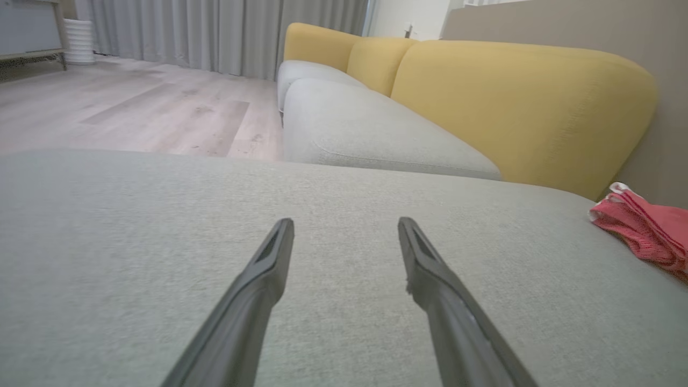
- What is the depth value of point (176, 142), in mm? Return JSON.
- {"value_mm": 1232}
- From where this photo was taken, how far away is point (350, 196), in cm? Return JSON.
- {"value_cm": 31.0}
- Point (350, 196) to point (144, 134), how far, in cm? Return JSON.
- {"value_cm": 138.6}
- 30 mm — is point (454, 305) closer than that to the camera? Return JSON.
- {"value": false}
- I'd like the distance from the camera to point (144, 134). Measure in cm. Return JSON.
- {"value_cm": 123.9}
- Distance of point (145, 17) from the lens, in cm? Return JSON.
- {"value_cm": 269.4}
